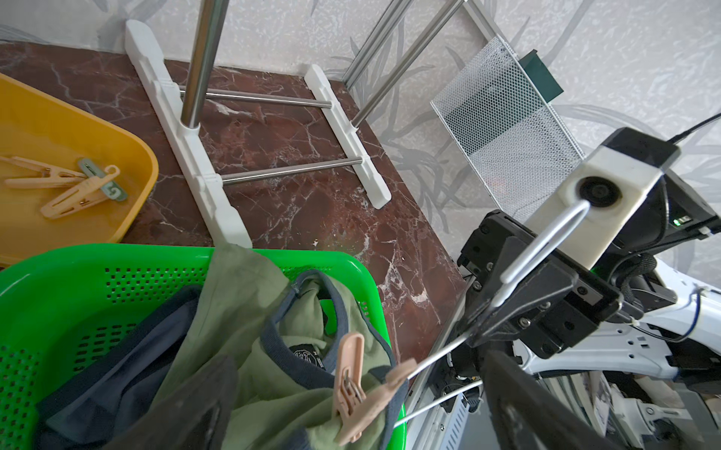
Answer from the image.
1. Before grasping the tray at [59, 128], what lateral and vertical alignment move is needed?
339 millimetres left and 50 millimetres up.
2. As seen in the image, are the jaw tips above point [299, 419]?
Yes.
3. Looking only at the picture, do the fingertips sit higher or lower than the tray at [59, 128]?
Lower.
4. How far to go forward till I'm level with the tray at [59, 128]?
238 millimetres.
